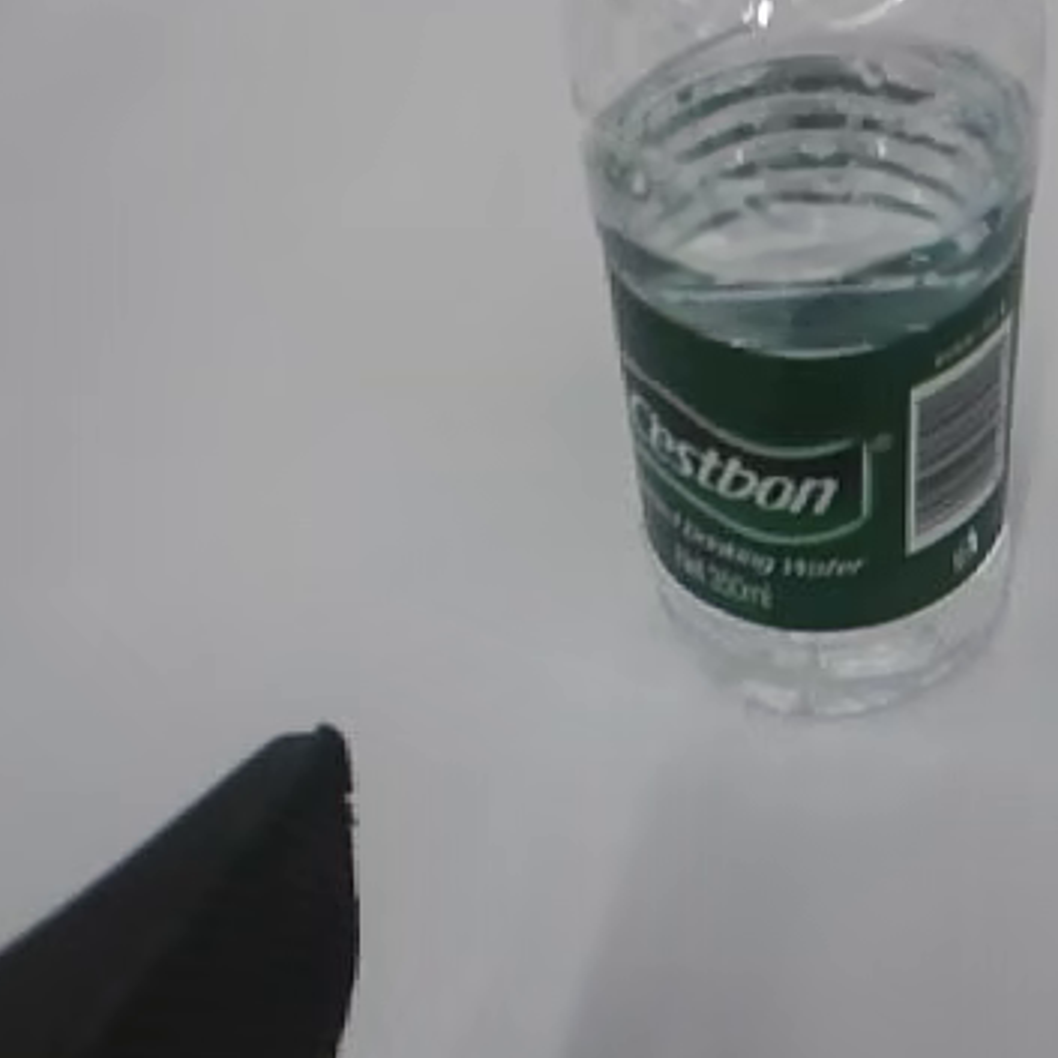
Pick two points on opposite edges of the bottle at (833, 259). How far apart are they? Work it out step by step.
True size ≈ 5.4 cm
Endpoints: (606, 259), (1023, 259)
Size in the image = 1023 - 606 = 417 px
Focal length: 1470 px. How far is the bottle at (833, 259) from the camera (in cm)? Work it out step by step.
Depth = focal length * true size / size in the image = 1470 * 5.4 / 417 = 19.0 cm
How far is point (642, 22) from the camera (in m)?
0.17
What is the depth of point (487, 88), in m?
0.39
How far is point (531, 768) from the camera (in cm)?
23.2
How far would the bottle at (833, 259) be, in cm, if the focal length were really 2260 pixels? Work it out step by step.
Depth = focal length * true size / size in the image = 2260 * 5.4 / 417 = 29.3 cm
